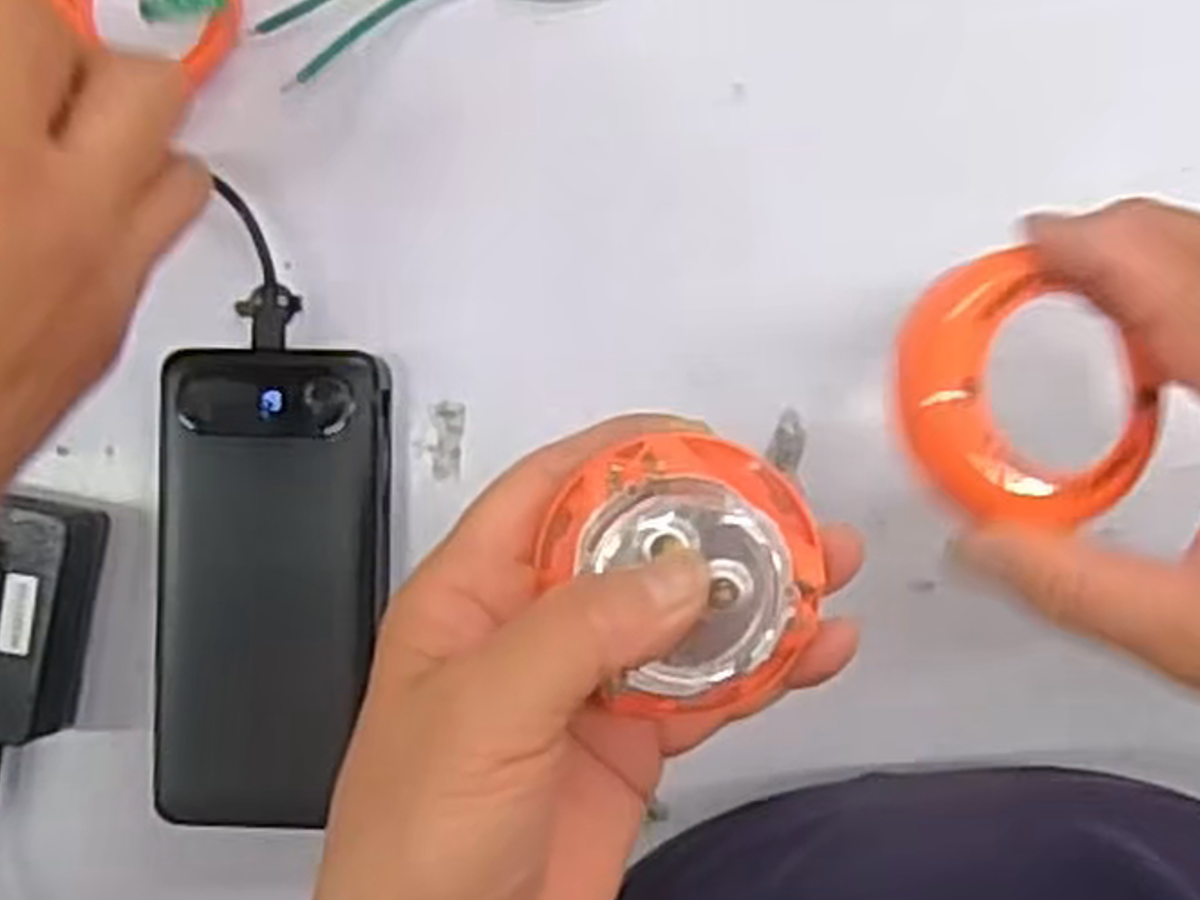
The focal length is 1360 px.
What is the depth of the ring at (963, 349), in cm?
32.3
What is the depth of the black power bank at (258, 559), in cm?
45.6
